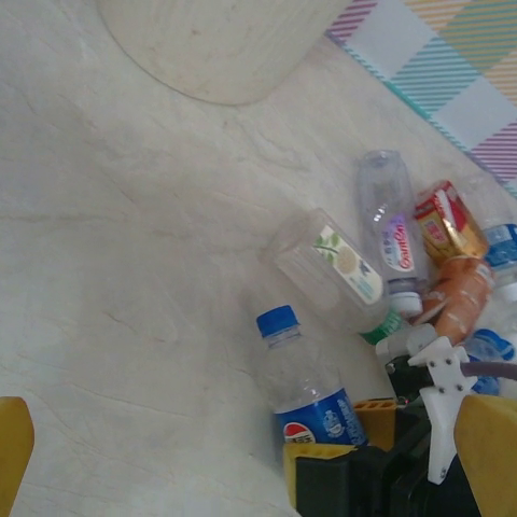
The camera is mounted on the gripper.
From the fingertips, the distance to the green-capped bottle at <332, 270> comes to twenty-seven centimetres.
